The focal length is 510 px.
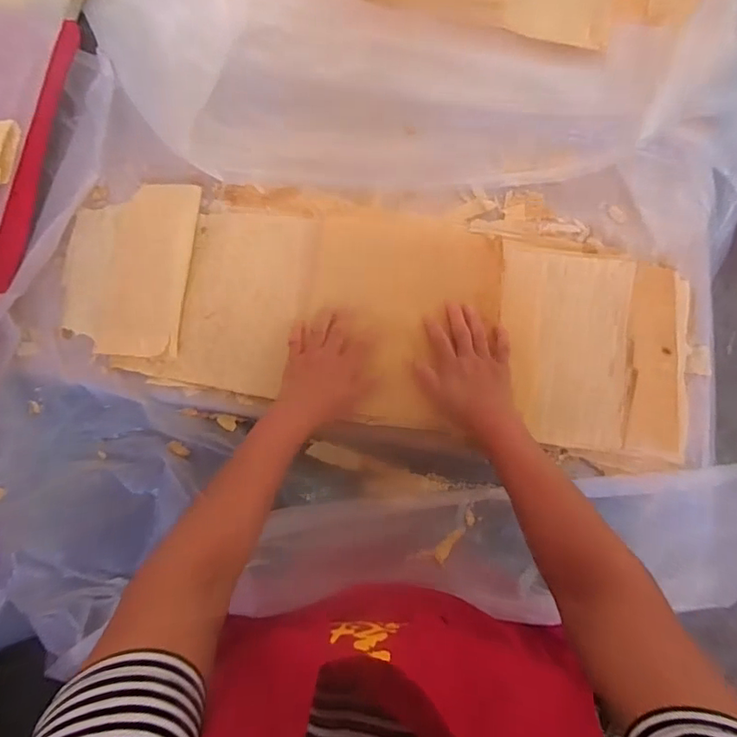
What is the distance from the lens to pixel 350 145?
2.634 feet

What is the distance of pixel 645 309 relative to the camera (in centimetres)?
69.9

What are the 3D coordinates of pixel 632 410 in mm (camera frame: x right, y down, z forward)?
(340, 54, 661)

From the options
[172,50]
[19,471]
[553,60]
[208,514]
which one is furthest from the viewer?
[553,60]

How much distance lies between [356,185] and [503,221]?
0.745 ft

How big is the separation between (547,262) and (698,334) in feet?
0.77

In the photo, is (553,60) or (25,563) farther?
(553,60)

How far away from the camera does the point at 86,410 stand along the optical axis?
709 millimetres

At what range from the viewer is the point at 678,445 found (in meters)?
0.66

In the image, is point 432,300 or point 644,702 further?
point 432,300

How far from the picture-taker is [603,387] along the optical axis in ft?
2.19

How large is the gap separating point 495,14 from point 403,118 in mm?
239

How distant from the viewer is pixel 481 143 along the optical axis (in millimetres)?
810

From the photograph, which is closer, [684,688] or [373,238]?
[684,688]

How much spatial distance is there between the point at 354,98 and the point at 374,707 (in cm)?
81.7

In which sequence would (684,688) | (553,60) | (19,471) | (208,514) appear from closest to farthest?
(684,688) < (208,514) < (19,471) < (553,60)

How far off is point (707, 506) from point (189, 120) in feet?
2.81

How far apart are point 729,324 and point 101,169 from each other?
1.38 meters

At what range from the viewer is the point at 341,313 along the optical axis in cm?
68.4

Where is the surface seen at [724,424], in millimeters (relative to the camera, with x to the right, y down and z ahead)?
(843, 132, 1218)

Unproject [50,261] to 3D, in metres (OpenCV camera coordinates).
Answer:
(-0.441, -0.148, 0.714)

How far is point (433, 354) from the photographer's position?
664mm

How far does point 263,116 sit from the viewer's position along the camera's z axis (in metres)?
0.77
